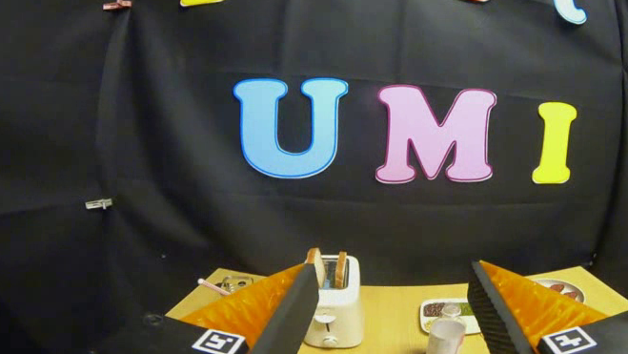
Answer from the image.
Prompt: Tell me how far into the scene the white toaster at <335, 313> sits, measured from the camera. Reply in plain English.
Response: About 20.0 in.

Prompt: Give me the range from the camera to the small pale upright container at <444, 343>. Reply in plain English.
Response: Around 16.1 in.

Prompt: which one is more distant the spot at pixel <268, 343> or the spot at pixel <602, 69>
Reply in plain English.
Response: I think the spot at pixel <602, 69>.

Prompt: depth from camera for the spot at pixel <458, 114>
Reply in plain English.
Response: Roughly 31.3 in from the viewpoint.

Prompt: What is the Euclidean distance between the small pale upright container at <444, 343> and the white toaster at <335, 313>? Reply in plain English.
Response: Looks like 7.6 in.

Prompt: How far back from the lens is the spot at pixel <418, 258>? Reply in plain English.
Response: 34.5 in from the camera.

